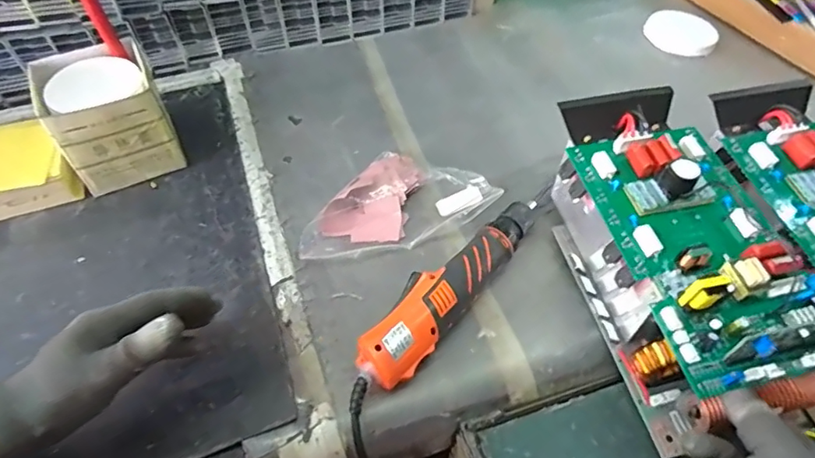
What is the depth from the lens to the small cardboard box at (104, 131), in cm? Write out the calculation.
Edge pixels: (81, 48), (127, 187)
Real size across the line of sight ≈ 16.3 cm
Size in the image = sqrt((127 - 81)^2 + (187 - 48)^2) = 146 px
Focal length ≈ 510 px
Distance from the camera = focal length * real size / size in the image = 510 * 16.3 / 146 = 56.9 cm
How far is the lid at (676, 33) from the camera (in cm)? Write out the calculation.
Edge pixels: (643, 24), (717, 43)
Real size across the line of sight ≈ 11.1 cm
Size in the image = sqrt((717 - 643)^2 + (43 - 24)^2) = 76 px
Distance from the camera = focal length * real size / size in the image = 510 * 11.1 / 76 = 74.5 cm
